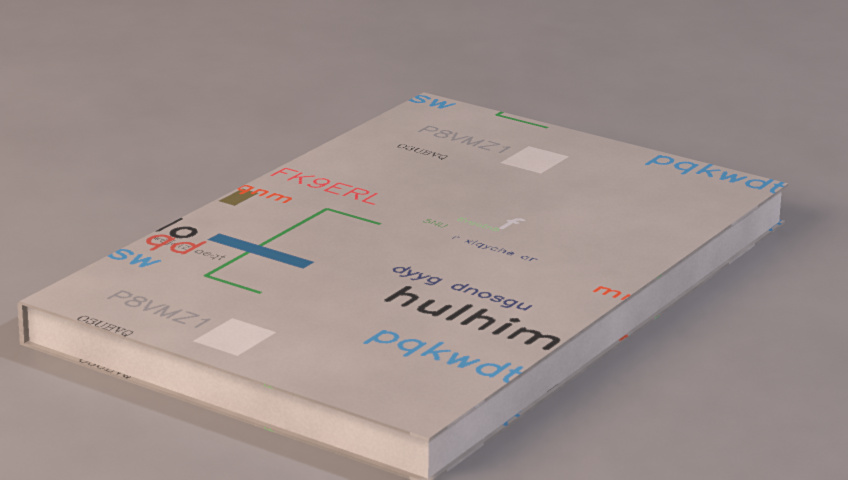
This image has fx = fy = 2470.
Input: How much farther than the book seen at (407, 280) is the point at (790, 101) from the camera? Roughly is fine.
Output: 20 centimetres
Input: How much farther than the point at (425, 455) is the point at (803, 91) from the camera? Roughly is fine.
Output: 31 centimetres
Input: How much farther than the point at (435, 213) is the point at (538, 53) from the camera? Roughly is fine.
Output: 20 centimetres
Input: How far apart are the book seen at (407, 280) and the point at (171, 263) in real space, point to point? Roughly is fine.
Output: 8 centimetres
Input: What's the camera depth reading for the point at (171, 263)? Roughly is fine.
Output: 84 centimetres
